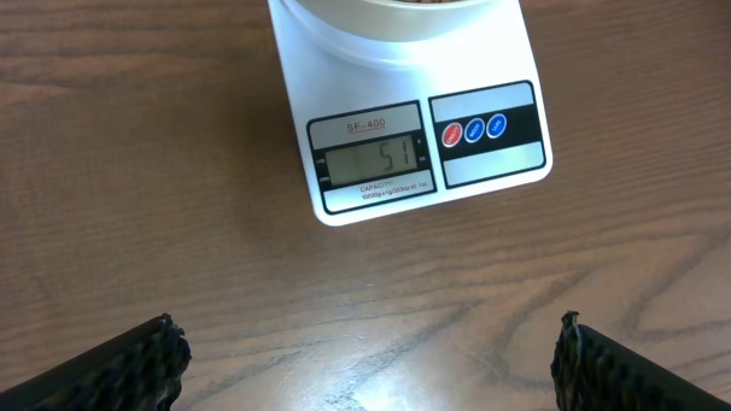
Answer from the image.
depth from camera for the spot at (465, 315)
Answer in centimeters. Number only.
24.2
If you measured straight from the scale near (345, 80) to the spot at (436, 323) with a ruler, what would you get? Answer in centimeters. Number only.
15.5
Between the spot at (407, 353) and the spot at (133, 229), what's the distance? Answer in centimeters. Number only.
17.7
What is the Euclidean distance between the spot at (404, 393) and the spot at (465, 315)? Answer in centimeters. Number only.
6.0
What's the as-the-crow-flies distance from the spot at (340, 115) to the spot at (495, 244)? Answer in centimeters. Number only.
12.5
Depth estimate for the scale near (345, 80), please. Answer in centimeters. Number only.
22.4
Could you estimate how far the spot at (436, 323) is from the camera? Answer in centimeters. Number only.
24.0
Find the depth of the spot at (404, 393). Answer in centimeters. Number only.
23.4
